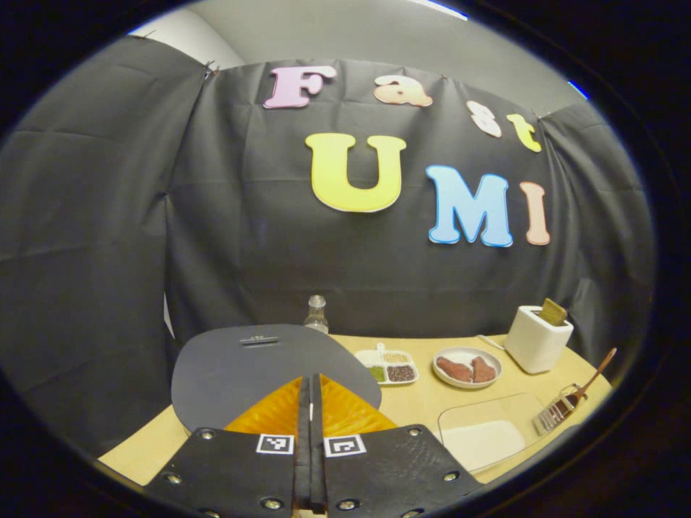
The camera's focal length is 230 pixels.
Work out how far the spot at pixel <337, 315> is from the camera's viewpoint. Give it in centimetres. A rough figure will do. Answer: About 77 centimetres.
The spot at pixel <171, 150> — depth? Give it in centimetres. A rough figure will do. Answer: About 62 centimetres.
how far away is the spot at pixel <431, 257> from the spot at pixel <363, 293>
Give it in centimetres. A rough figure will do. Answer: About 27 centimetres.
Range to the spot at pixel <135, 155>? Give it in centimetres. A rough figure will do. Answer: About 46 centimetres.
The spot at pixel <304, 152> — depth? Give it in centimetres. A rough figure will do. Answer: About 70 centimetres.
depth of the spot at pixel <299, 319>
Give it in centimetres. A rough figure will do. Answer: About 77 centimetres.
